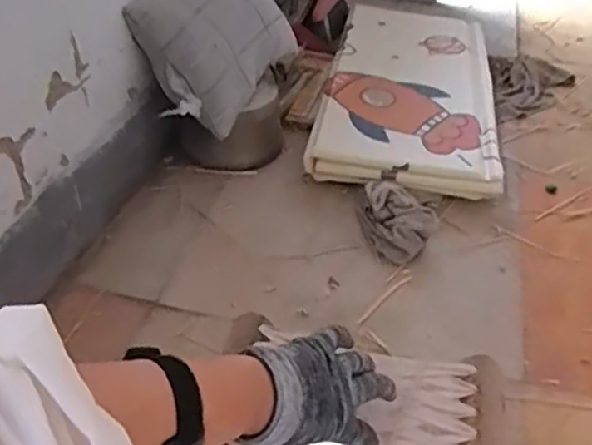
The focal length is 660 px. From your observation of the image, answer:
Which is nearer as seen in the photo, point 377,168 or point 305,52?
point 377,168

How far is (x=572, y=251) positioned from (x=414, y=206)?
29.7cm

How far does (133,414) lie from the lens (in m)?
0.355

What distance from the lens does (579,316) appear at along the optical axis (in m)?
1.046

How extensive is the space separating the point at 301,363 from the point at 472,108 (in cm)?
104.8

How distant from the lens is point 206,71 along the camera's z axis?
1192mm

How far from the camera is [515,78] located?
5.232 ft

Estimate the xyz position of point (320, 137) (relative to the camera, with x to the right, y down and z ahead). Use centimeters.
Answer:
(4.9, -16.9, 130.1)

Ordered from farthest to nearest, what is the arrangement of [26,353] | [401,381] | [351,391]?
[401,381] > [351,391] > [26,353]

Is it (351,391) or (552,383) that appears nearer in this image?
(351,391)

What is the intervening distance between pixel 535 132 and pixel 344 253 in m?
0.581

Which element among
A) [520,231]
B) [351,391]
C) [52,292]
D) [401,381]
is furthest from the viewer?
[520,231]

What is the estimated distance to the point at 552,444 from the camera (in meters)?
0.864

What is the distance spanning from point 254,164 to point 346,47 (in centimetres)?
43.0

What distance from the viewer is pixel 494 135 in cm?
133.8

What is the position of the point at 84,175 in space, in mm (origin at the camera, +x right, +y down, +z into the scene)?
(-352, -77, 1087)

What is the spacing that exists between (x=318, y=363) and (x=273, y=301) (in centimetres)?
59.3

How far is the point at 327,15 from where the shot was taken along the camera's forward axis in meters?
1.758

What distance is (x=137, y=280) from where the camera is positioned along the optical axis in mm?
1101

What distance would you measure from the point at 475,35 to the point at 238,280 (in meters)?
0.991

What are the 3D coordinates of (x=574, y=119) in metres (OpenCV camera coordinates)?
(0.628, -0.232, 1.476)

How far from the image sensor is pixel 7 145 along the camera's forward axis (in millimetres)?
893

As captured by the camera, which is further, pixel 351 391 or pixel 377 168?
pixel 377 168
